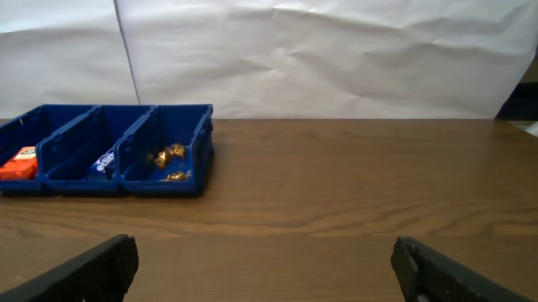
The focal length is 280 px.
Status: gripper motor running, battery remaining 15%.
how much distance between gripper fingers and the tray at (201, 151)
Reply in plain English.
roughly 312 millimetres

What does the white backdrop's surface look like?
Slightly wrinkled and creased

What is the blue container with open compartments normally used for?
Sorting and holding small items

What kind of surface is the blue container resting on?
A brown wooden tabletop

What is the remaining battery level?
15%

